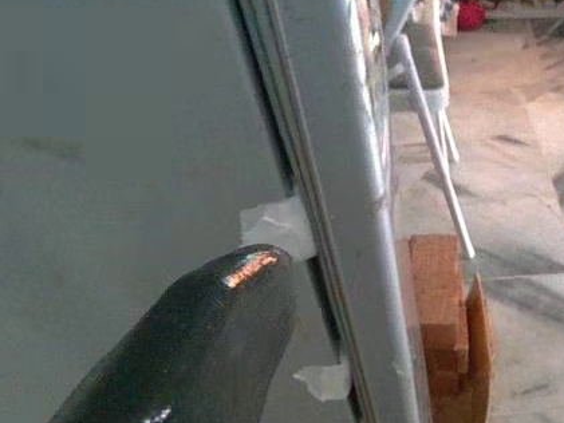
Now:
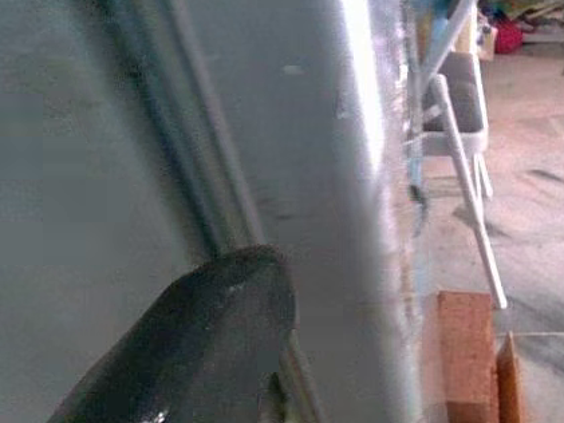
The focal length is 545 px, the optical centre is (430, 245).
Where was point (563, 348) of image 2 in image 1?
[526, 289]
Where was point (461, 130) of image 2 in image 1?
[424, 87]
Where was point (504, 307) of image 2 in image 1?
[472, 256]
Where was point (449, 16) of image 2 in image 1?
out of view
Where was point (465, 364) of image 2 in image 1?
[436, 294]
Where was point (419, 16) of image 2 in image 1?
out of view
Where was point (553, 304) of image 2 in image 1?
[517, 251]
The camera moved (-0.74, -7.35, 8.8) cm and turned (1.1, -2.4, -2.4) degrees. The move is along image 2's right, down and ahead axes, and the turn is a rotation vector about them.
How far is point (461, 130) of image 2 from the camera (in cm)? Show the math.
Same point in image 1: (424, 87)
Lens distortion: small
Without the rotation = (424, 87) rotated by (-1.1, 2.4, 2.4) degrees = (453, 99)
Parallax in y = 99 - 130 = -31 px
Pixels from centre = 99 - 245 = -146 px
Depth = (focal length * move down - pixels from centre * move ahead) / parallax = (545 * (-7.35) - (-146) * 8.8) / (-31) = (-4005.75 - (-1284.8)) / (-31) = -2720.95 / (-31) = 87.8 cm
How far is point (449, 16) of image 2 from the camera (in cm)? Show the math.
Same point in image 1: out of view, so can't triangulate
Estimated depth: about 74.3 cm
